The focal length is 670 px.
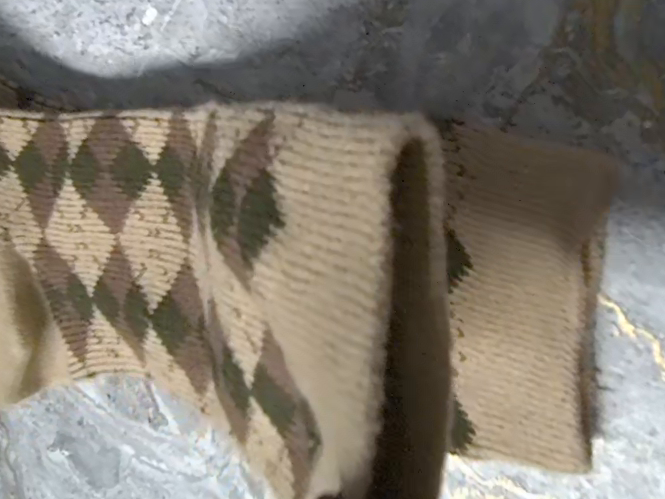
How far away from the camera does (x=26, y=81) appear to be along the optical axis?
219 millimetres

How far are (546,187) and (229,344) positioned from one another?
0.255 ft

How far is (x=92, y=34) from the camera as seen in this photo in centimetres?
19.9

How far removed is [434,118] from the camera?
15.2cm

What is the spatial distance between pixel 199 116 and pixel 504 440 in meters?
0.107

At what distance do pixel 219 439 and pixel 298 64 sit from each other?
109mm

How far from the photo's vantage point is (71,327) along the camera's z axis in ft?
0.731

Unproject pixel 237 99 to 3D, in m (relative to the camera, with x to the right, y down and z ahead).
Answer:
(-0.025, -0.038, 0.179)

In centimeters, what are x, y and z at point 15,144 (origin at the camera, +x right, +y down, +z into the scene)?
(-9.8, -3.2, 21.2)

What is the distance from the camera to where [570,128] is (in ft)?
0.453

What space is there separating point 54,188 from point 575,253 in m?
0.155

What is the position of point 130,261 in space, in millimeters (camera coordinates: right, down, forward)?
(-59, 2, 204)

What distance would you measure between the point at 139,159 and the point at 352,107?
6.8 centimetres

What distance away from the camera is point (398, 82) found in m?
0.155

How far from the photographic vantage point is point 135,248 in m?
0.202

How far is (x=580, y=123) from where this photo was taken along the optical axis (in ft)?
0.449

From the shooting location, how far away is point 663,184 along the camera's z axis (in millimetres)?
132
